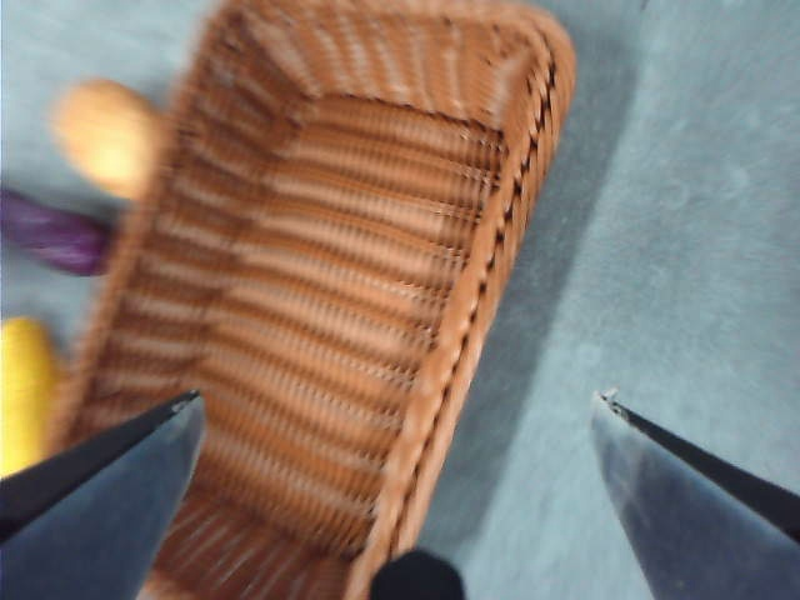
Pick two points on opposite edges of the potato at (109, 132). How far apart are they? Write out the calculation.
Physical span: about 5.6 cm
Edges: (83, 176), (134, 92)
Span in the image = sqrt((134 - 83)^2 + (176 - 92)^2) = 98 px
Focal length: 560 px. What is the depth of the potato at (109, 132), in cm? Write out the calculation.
Depth = focal length * physical span / span in the image = 560 * 5.6 / 98 = 32.0 cm
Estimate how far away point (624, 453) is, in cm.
11.6
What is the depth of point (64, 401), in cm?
26.3
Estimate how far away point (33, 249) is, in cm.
34.0
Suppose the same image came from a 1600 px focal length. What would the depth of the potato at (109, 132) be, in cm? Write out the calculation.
Depth = focal length * physical span / span in the image = 1600 * 5.6 / 98 = 91.4 cm
